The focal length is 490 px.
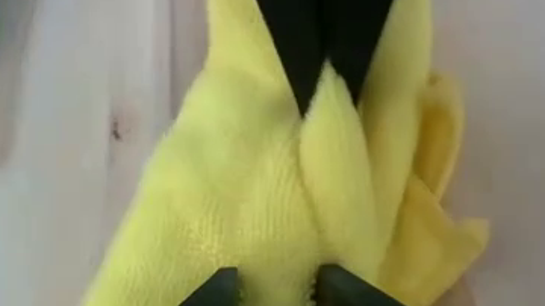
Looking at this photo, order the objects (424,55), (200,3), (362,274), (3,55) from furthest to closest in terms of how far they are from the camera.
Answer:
(3,55) → (200,3) → (424,55) → (362,274)

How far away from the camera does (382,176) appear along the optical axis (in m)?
0.114

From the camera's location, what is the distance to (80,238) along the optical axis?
0.157 metres

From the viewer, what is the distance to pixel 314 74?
4.54 inches

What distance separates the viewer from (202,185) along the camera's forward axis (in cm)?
11.3

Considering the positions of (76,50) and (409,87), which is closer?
(409,87)

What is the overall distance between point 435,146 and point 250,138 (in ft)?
0.150

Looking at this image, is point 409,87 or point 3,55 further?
point 3,55

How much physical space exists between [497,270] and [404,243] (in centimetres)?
2.2

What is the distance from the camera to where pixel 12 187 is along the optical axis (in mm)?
180

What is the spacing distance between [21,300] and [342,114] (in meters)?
0.121

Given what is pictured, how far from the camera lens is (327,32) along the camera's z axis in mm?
110

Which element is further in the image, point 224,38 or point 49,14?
point 49,14

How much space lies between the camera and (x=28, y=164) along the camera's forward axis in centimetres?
18.4

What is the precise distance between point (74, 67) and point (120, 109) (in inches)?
1.52

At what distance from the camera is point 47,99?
19.8cm

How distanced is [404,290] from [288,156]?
0.040 metres

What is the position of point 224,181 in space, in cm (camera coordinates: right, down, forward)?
(-1.1, 0.7, 11.3)

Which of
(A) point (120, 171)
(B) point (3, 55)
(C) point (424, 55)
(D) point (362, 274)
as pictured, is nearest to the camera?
(D) point (362, 274)

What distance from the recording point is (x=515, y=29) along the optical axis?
0.145 meters

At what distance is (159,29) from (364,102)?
0.349 ft

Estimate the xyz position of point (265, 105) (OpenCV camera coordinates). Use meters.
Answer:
(-0.002, -0.011, 0.121)

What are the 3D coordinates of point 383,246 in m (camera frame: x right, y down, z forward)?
(0.025, 0.021, 0.112)
